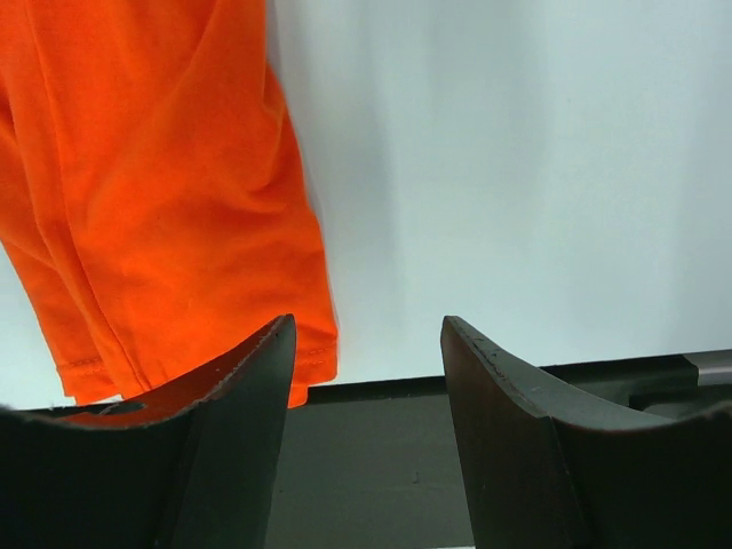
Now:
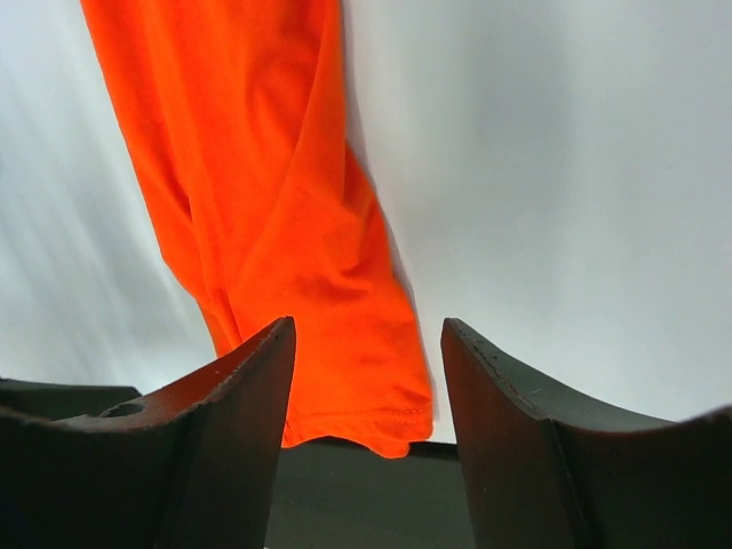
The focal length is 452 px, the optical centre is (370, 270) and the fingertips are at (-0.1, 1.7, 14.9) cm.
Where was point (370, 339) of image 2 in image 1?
[275, 270]
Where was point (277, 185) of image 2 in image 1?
[162, 83]
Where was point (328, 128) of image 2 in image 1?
[246, 22]
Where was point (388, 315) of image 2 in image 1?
[299, 243]
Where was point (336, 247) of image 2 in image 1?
[244, 162]
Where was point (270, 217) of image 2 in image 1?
[150, 122]
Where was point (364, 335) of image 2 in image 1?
[269, 266]
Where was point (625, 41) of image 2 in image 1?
out of view
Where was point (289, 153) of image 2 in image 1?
[188, 42]
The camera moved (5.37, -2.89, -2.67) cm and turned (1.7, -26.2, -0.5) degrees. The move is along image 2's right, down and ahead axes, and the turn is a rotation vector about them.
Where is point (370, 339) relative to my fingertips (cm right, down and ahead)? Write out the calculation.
In image 1: (275, 270)
Lens distortion: small
Corrected for the turn = (275, 270) rotated by (-1.7, 26.2, 0.5) degrees = (485, 284)
Disparity in x = 485 - 370 = 115 px
Pixels from centre = 485 - 370 = 115 px
Depth = (focal length * move right - pixels from centre * move ahead) / disparity = (452 * 5.37 - 115 * (-2.67)) / 115 = (2427.24 - (-307.05)) / 115 = 2734.29 / 115 = 23.8 cm
Right of the camera = (x - centre x) * depth / focal length = (370 - 370) * 23.8 / 452 = 0.0 cm
Down from the camera = (y - centre y) * depth / focal length = (339 - 270) * 23.8 / 452 = 3.6 cm
From the fingertips = (right, down, depth) - fingertips = (0.0, 3.6, 23.8) - (-0.1, 1.7, 14.9) = (0.1, 1.9, 8.9) cm
Between the fingers? no
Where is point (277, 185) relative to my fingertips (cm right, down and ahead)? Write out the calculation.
In image 1: (162, 83)
Lens distortion: small
Corrected for the turn = (162, 83) rotated by (-1.7, 26.2, 0.5) degrees = (384, 114)
Disparity in x = 384 - 277 = 107 px
Pixels from centre = 384 - 370 = 14 px
Depth = (focal length * move right - pixels from centre * move ahead) / disparity = (452 * 5.37 - 14 * (-2.67)) / 107 = (2427.24 - (-37.38)) / 107 = 2464.62 / 107 = 23.0 cm
Right of the camera = (x - centre x) * depth / focal length = (277 - 370) * 23.0 / 452 = -4.7 cm
Down from the camera = (y - centre y) * depth / focal length = (185 - 270) * 23.0 / 452 = -4.3 cm
From the fingertips = (right, down, depth) - fingertips = (-4.7, -4.3, 23.0) - (-0.1, 1.7, 14.9) = (-4.6, -6.0, 8.1) cm
Between the fingers? no
